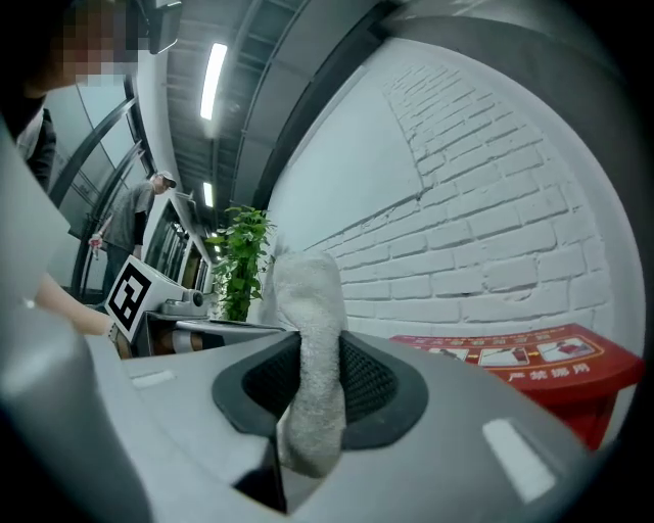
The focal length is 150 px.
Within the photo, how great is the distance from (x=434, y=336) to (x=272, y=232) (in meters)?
2.078

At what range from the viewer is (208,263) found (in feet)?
17.070

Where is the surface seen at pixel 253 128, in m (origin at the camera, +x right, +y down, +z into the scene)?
(-1.106, -1.962, 1.840)

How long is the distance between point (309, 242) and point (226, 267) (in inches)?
26.13

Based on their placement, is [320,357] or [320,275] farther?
[320,275]

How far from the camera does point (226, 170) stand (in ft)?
9.338

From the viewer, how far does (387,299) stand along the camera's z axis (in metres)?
0.447

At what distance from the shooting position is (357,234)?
63.1 centimetres

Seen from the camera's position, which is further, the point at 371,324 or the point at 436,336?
the point at 371,324

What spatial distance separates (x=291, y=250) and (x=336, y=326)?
3.842 ft

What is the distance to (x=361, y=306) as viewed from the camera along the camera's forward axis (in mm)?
526

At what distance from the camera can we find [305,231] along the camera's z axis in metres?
1.097

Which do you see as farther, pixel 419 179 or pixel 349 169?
pixel 349 169

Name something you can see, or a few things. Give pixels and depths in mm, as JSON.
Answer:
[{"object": "cloth", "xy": [309, 358], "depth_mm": 83}]

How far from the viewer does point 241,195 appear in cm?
328.2

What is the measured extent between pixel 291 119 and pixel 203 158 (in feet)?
7.303

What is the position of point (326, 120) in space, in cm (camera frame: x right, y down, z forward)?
(0.7, -152.4, 140.1)

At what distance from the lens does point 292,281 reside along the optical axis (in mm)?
108
